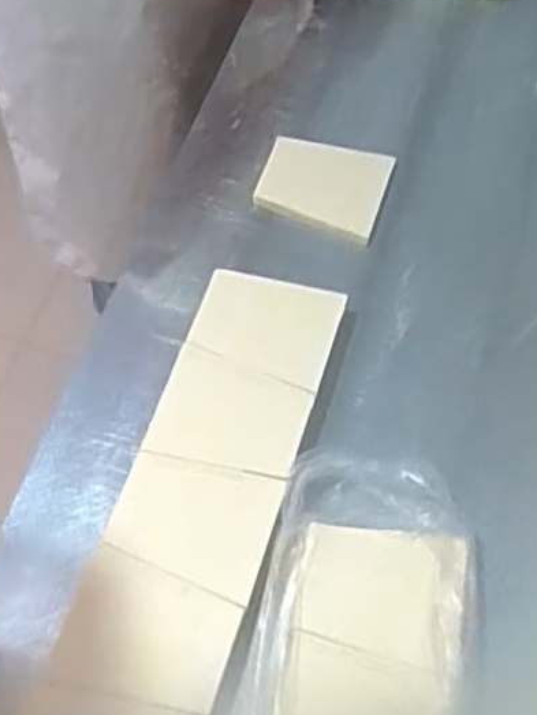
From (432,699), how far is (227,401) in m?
0.226

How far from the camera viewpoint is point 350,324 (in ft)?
2.162

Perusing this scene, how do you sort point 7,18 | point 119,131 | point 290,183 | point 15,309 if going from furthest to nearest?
1. point 15,309
2. point 119,131
3. point 7,18
4. point 290,183

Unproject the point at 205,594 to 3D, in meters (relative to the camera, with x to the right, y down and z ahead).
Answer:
(-0.039, 0.146, 0.528)

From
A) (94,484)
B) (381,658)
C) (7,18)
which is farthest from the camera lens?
(7,18)

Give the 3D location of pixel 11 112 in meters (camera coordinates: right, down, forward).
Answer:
(-0.296, -0.282, 0.963)

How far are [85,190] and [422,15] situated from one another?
1.489 feet

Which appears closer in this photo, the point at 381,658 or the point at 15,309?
the point at 381,658

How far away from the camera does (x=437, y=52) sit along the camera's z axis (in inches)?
31.87

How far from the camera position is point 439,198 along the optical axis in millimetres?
724

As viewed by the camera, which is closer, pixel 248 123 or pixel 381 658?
pixel 381 658

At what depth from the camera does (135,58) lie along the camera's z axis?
87.9 centimetres

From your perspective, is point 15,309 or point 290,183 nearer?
point 290,183

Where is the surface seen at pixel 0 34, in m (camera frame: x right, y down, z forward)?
(-0.277, -0.334, 0.861)

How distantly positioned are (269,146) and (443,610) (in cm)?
41.4

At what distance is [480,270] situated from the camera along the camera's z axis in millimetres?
699

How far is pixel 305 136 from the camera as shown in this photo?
74.6cm

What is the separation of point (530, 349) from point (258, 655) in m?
0.312

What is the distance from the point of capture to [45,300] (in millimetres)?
1570

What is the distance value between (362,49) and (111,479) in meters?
0.482

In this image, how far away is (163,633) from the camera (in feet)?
1.698

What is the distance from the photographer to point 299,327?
0.612 metres

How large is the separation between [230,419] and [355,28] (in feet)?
1.483
